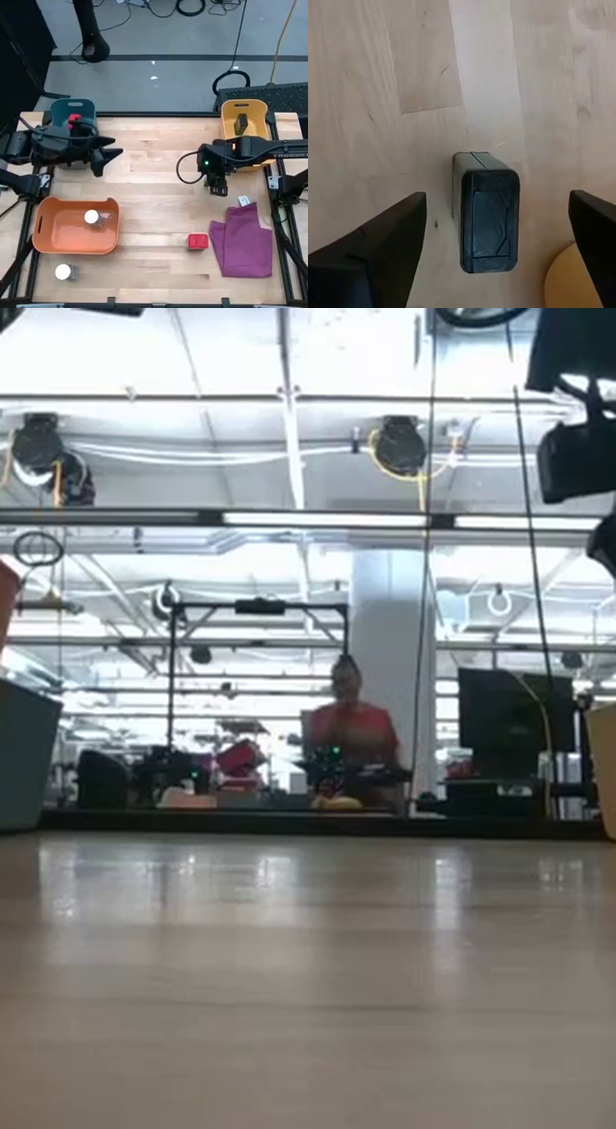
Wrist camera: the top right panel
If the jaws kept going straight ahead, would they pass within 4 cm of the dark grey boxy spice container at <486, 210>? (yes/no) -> Yes
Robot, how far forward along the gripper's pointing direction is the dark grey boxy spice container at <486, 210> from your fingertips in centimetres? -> 2.1 cm
